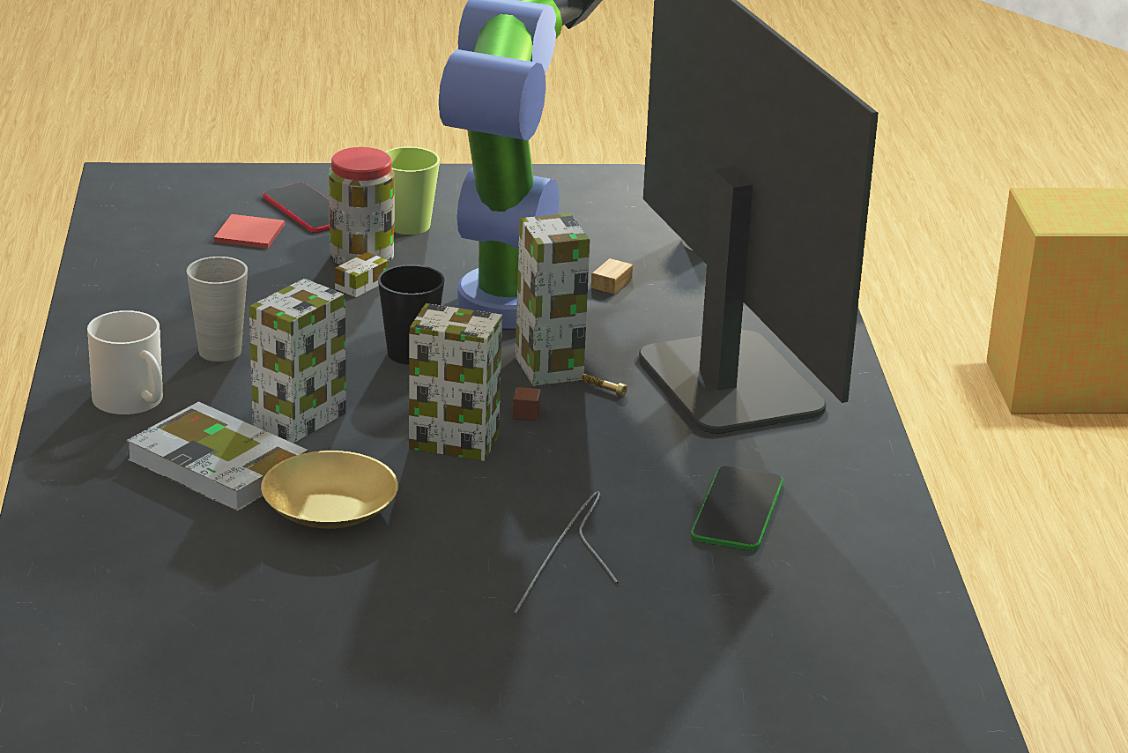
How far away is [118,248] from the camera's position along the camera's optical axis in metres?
3.29

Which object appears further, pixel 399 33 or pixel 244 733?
pixel 399 33

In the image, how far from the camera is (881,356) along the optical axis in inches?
185.32

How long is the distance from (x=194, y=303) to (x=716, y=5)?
28.59 inches

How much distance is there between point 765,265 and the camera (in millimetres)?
2869

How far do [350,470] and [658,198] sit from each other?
0.61 metres

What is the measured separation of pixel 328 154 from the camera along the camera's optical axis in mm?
5443

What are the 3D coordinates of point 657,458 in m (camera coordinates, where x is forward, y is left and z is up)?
(2.859, -0.109, -0.096)

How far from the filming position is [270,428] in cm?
287.3

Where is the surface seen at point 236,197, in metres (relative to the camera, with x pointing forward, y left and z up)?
(3.443, 0.458, 0.250)

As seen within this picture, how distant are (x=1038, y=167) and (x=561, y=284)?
9.239 ft

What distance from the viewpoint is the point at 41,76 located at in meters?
5.78

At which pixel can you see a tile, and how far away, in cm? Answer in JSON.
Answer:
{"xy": [249, 231], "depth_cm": 333.4}

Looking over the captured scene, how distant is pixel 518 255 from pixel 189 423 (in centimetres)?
45.4

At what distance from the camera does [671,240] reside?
3.37 metres

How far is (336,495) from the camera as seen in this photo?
2.75 meters

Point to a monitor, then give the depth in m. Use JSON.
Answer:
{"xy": [756, 212], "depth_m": 2.870}

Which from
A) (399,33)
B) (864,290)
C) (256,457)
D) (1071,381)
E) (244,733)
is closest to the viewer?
(244,733)

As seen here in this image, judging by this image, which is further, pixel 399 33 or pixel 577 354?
pixel 399 33
